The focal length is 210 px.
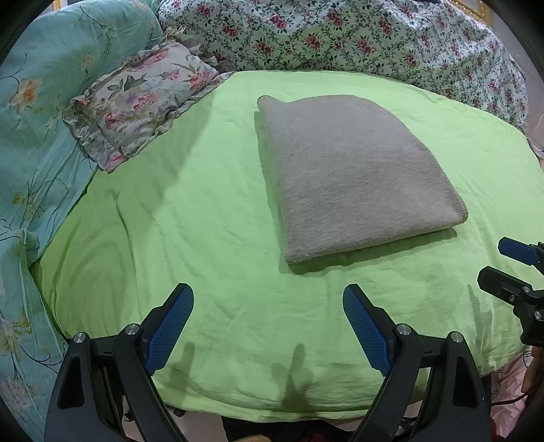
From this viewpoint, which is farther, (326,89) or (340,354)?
(326,89)

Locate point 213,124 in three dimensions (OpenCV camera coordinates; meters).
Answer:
(-0.112, -0.213, 0.384)

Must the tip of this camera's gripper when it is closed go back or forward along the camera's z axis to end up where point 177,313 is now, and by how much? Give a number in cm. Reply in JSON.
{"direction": "back", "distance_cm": 4.3}

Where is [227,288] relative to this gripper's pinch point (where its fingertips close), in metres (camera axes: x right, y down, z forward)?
(-0.040, 0.025, 0.071)

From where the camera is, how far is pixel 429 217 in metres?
0.18

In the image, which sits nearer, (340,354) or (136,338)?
(136,338)

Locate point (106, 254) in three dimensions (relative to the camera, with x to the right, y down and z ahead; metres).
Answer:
(-0.229, 0.037, 0.233)

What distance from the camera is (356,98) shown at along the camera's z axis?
304 millimetres

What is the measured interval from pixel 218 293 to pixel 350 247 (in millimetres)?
137

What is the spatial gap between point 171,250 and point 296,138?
0.665 feet

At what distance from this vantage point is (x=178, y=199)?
0.28 meters

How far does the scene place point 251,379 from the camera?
0.15 meters

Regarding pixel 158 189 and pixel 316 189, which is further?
pixel 158 189

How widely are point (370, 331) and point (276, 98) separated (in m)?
0.42

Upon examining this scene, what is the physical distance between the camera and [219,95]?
0.43m

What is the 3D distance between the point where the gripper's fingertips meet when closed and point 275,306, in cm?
6.9

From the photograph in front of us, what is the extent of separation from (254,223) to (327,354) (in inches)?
6.29

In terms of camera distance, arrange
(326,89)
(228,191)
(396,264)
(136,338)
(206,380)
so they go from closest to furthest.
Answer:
(136,338) → (206,380) → (396,264) → (228,191) → (326,89)

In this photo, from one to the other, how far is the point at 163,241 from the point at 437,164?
1.239 ft

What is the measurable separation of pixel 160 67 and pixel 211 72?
0.498 ft

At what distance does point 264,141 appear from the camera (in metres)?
0.32

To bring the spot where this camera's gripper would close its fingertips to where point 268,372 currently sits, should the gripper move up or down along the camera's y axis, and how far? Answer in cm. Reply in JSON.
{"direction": "down", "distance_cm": 9.4}

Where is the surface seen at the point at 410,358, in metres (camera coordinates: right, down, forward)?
(0.046, 0.042, 0.046)

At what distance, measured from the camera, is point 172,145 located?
1.214ft

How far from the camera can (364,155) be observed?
217 millimetres

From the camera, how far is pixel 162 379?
153 millimetres

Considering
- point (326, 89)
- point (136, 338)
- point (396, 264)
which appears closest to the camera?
point (136, 338)
